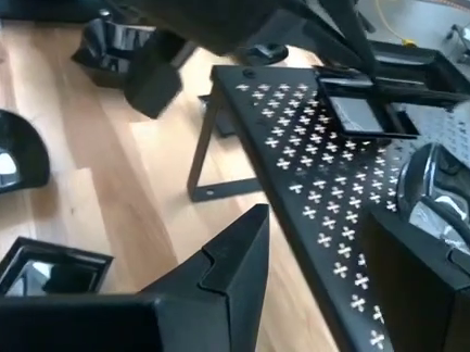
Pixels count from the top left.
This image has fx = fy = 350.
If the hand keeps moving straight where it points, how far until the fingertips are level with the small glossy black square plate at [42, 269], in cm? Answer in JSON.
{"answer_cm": 9.1}
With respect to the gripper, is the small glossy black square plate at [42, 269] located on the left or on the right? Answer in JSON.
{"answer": "left"}
